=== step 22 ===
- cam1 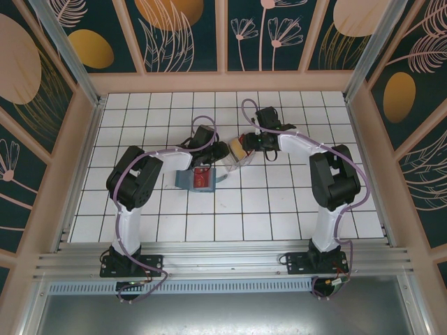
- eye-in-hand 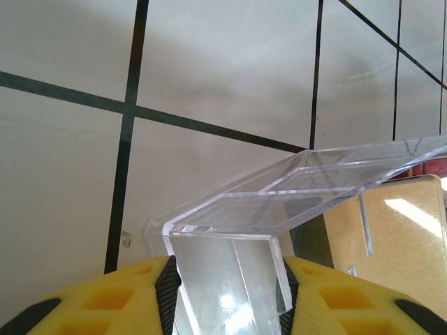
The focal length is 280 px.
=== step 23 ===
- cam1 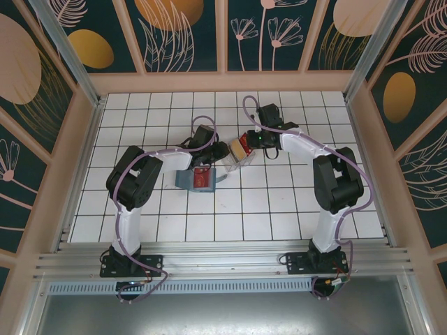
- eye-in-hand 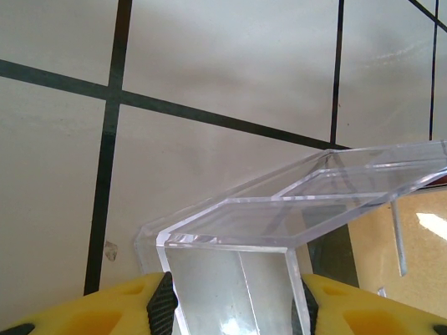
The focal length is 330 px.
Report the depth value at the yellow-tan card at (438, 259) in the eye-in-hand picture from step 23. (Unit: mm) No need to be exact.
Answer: Close to 103 millimeters.
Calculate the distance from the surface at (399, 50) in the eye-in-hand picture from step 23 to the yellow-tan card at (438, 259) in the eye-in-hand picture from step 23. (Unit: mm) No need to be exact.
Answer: Around 132 millimeters.
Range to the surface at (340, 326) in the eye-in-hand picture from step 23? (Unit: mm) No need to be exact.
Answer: It's about 63 millimeters away.
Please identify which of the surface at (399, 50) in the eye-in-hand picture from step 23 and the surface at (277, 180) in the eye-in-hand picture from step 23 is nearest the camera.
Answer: The surface at (277, 180) in the eye-in-hand picture from step 23 sits closer.
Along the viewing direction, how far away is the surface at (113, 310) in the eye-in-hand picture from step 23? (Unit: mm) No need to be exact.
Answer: It's roughly 71 millimeters from the lens.
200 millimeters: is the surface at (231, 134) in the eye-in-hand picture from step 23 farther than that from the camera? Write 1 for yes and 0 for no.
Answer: 0
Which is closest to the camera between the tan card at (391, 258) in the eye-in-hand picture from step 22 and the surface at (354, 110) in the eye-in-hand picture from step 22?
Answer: The tan card at (391, 258) in the eye-in-hand picture from step 22 is nearer.
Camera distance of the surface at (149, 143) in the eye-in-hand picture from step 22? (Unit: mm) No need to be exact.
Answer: Looks like 99 millimeters.
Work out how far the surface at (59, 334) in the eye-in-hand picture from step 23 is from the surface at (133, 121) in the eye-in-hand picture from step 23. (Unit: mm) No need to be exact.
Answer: ~58 millimeters
